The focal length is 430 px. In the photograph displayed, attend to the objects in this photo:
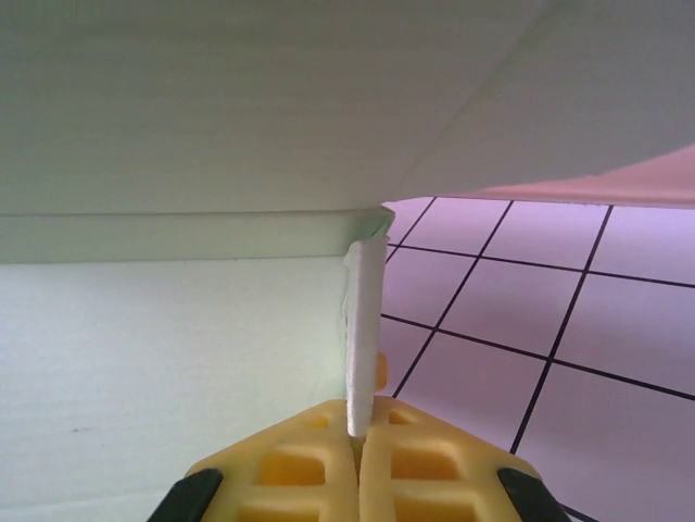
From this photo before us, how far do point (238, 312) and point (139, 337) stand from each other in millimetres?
26

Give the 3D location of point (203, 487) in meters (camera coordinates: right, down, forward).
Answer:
(-0.020, 0.031, 0.059)

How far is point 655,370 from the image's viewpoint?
0.292 metres

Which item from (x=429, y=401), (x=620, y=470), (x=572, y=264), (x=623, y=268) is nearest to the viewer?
(x=620, y=470)

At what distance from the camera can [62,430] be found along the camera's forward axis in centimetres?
10.8

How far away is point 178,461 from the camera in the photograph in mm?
109

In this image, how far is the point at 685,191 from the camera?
15.84 inches

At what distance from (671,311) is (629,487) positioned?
0.142 metres

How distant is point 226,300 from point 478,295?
0.334 m

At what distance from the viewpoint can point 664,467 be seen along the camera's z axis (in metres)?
0.249

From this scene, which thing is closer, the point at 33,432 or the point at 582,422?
the point at 33,432

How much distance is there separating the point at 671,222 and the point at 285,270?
0.415 metres

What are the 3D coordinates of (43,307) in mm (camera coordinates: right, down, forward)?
(-77, 11, 108)

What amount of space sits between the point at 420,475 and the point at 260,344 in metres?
0.052

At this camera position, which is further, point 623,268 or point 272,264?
point 623,268

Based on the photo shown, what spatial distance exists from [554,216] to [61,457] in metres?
0.453

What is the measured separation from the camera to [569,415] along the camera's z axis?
0.953ft

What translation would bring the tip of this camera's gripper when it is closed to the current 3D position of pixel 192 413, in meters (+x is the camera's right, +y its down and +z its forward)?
(-0.041, 0.003, 0.015)

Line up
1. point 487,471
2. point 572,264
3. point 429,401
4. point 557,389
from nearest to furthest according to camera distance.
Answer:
point 487,471, point 557,389, point 429,401, point 572,264

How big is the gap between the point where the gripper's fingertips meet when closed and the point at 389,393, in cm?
27.6

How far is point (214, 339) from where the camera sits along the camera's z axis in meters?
0.107

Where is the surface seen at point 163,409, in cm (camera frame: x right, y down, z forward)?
(-4.7, 3.6, 10.8)

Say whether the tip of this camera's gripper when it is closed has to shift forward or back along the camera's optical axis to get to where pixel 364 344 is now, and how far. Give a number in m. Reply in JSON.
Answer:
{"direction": "back", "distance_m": 0.019}

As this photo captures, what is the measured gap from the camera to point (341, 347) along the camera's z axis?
110 millimetres

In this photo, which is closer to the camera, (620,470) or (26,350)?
(26,350)

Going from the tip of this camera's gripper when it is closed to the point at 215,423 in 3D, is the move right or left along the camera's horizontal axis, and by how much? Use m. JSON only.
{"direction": "left", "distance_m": 0.036}

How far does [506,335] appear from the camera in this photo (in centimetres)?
35.8
